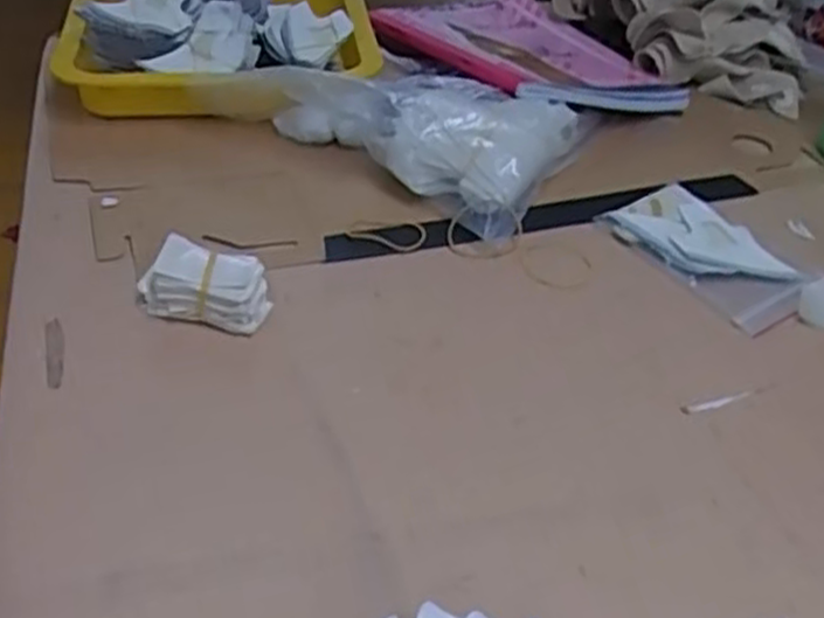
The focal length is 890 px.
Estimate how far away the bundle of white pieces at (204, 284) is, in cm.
52.9
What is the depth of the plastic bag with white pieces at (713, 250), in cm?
56.4
